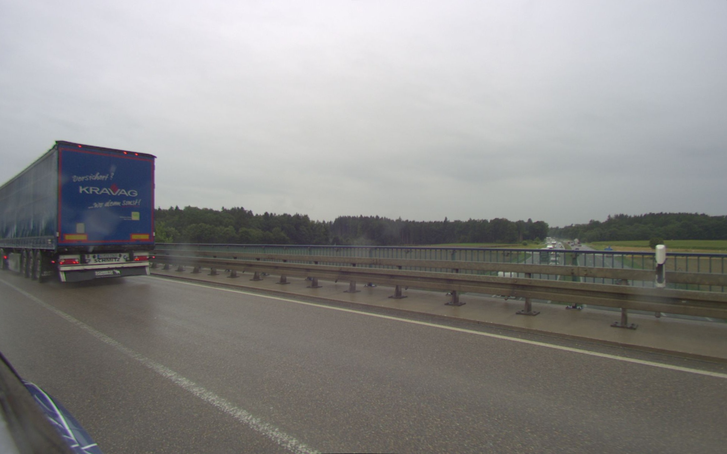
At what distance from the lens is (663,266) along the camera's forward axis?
227 inches

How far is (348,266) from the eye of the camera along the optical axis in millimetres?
10064

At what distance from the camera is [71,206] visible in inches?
380

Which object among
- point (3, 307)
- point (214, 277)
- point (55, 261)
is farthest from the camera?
point (214, 277)

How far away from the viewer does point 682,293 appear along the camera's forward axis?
15.6 ft

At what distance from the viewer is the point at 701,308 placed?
466cm

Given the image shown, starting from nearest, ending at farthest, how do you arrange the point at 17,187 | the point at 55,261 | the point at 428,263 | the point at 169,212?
the point at 428,263 → the point at 55,261 → the point at 169,212 → the point at 17,187

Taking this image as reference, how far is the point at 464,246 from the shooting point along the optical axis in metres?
8.00

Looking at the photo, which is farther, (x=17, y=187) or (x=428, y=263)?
(x=17, y=187)

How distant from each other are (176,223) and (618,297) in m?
11.1

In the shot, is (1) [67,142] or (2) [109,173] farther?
(2) [109,173]

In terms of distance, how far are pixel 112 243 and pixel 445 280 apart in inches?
349

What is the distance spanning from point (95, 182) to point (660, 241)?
39.5 ft

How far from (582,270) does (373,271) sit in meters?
3.93

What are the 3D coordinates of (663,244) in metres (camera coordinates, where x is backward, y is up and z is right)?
(-5.01, -0.25, 4.06)

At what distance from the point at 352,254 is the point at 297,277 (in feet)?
7.75

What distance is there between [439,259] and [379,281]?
4.66ft

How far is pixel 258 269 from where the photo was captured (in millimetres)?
10941

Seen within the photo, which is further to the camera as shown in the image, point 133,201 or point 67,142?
point 133,201

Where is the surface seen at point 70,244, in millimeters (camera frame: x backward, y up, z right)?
(-9565, -469, -7265)

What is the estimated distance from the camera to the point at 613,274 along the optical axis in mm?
5512

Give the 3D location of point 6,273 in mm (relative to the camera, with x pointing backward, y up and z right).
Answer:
(-16438, -2010, -15283)

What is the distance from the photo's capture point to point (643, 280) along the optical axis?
233 inches
